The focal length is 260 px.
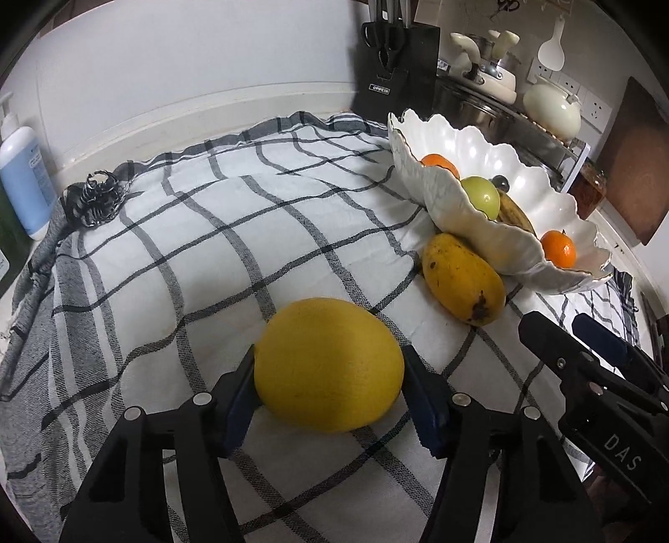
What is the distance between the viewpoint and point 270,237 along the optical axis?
0.180 metres

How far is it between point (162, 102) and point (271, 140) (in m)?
0.169

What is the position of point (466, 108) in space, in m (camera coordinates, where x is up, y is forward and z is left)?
(0.386, 0.411, -0.295)

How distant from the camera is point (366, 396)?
0.261 ft

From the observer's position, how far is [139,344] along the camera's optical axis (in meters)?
0.115

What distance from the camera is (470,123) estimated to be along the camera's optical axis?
429mm

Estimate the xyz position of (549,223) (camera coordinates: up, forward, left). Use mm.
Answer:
(81, 248, -294)

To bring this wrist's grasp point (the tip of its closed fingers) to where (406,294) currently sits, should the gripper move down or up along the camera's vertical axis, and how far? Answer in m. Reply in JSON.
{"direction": "up", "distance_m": 0.027}

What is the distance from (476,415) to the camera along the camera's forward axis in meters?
0.063

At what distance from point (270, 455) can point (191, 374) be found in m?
0.057

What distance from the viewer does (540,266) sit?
12.8 centimetres

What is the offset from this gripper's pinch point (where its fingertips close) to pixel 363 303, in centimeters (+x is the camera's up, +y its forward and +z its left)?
(2.3, 2.6, -1.9)

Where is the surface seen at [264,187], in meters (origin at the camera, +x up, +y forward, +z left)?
(0.087, 0.215, 0.061)

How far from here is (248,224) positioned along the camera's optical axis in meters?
0.186

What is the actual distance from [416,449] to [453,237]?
0.463 feet

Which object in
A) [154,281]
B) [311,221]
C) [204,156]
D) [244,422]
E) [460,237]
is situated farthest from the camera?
[204,156]

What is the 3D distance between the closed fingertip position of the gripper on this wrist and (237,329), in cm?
5.3

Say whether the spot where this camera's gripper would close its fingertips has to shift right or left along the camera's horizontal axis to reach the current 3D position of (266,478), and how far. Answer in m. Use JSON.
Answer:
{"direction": "left", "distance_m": 0.029}

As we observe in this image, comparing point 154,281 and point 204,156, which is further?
point 204,156

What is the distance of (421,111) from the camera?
40.1 centimetres

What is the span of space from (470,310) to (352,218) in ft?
0.390

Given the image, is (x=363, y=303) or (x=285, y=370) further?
(x=363, y=303)

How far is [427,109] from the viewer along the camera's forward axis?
0.409 metres

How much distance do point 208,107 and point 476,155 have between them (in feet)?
1.244

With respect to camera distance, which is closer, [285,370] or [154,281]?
[285,370]

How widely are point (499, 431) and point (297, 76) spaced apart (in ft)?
1.587

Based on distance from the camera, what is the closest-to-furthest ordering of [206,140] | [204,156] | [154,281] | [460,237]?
[154,281] → [460,237] → [204,156] → [206,140]
